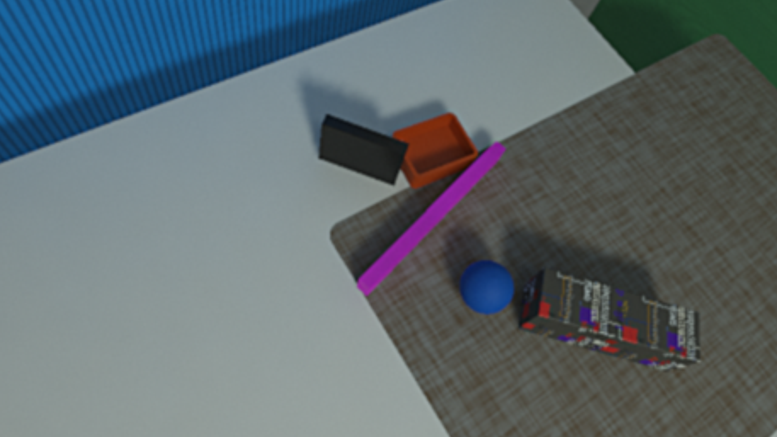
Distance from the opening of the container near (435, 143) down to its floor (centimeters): 1.9
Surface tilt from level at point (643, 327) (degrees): 0
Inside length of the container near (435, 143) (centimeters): 6.8
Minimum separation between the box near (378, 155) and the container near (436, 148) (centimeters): 0.6
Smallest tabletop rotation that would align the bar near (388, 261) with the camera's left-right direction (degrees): 48
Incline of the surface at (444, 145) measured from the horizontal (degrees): 0
